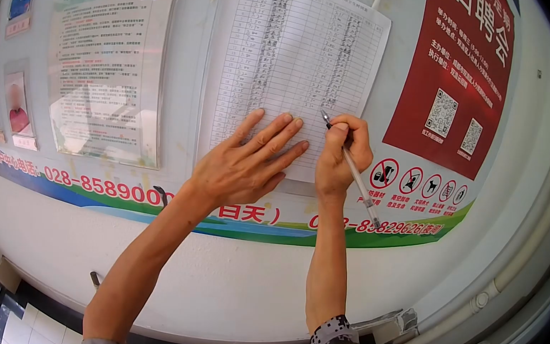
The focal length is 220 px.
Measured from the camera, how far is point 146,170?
0.298m

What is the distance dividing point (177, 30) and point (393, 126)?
1.106 ft

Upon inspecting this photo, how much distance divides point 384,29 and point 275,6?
0.147 meters

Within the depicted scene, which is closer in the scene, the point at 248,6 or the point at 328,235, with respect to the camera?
the point at 248,6

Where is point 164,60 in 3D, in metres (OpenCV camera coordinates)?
(-0.128, -0.135, 0.213)

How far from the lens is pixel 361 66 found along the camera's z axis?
246mm

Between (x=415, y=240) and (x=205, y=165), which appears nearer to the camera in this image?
(x=205, y=165)

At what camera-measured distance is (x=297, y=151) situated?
29.2 cm

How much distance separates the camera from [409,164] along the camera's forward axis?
35.6 centimetres

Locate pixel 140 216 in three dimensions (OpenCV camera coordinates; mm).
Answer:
(-253, 87, 351)

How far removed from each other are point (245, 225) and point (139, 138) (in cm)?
23.3

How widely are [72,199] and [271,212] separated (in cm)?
41.9

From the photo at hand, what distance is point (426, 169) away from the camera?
14.46 inches

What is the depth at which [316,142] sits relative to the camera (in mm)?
300

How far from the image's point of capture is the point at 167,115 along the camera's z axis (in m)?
0.258

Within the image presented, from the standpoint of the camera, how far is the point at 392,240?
1.586ft

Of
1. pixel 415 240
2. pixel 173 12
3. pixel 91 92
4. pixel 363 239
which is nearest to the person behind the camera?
pixel 173 12

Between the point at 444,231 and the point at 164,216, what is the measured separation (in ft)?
2.460

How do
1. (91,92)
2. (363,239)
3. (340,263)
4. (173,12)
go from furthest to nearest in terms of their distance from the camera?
(363,239), (340,263), (91,92), (173,12)

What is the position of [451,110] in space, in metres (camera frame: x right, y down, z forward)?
(0.337, -0.112, 0.300)

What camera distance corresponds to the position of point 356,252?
72.2 centimetres

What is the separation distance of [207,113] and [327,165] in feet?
0.531
